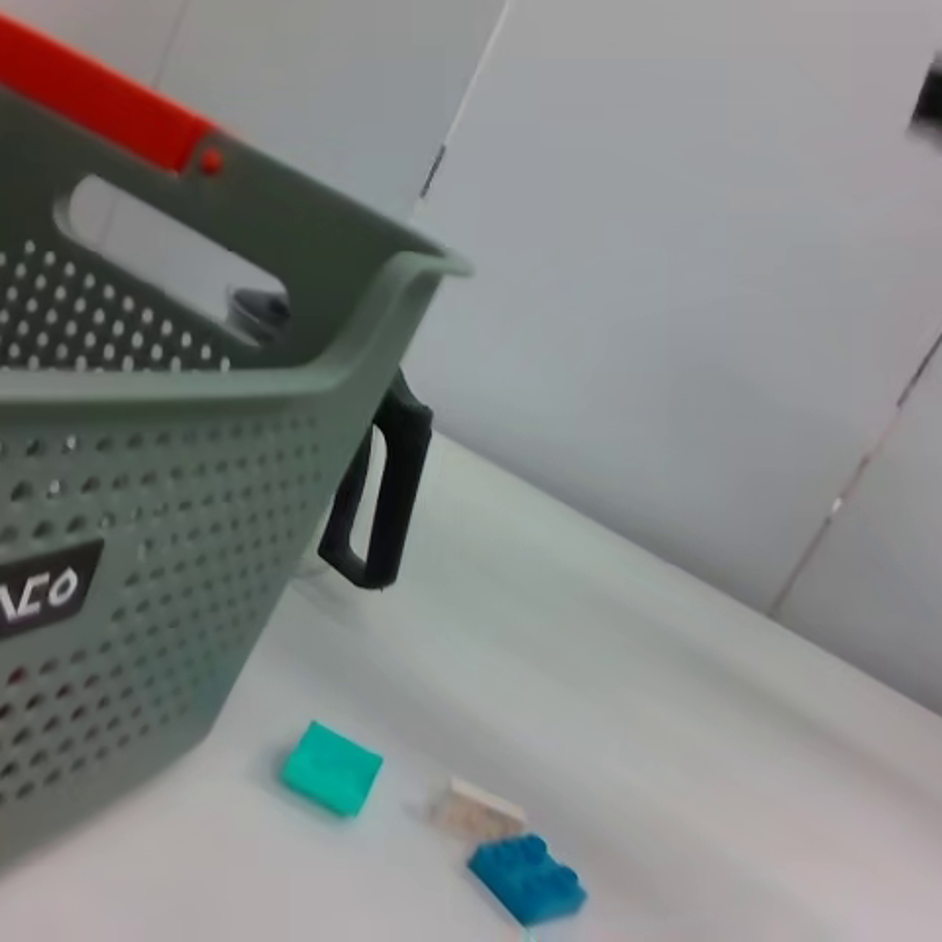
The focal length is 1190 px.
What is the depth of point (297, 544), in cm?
38.4
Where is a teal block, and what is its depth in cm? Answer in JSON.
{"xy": [332, 766], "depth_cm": 43.7}
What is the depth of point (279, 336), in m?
0.424
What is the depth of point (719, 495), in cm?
90.4
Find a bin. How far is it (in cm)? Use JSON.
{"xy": [20, 570], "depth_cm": 25.4}
